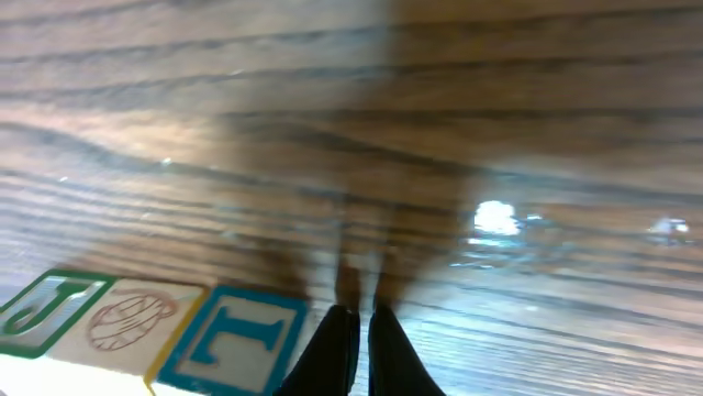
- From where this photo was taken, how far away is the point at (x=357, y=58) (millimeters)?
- 60 millimeters
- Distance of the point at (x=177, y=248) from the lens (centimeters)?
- 9.9 centimeters
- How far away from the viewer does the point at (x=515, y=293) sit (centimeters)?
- 8.2 centimeters
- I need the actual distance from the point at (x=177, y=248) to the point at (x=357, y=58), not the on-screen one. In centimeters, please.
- 7.3 centimeters
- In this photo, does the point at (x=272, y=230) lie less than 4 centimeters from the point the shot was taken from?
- no
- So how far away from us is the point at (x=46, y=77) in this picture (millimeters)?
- 76 millimeters
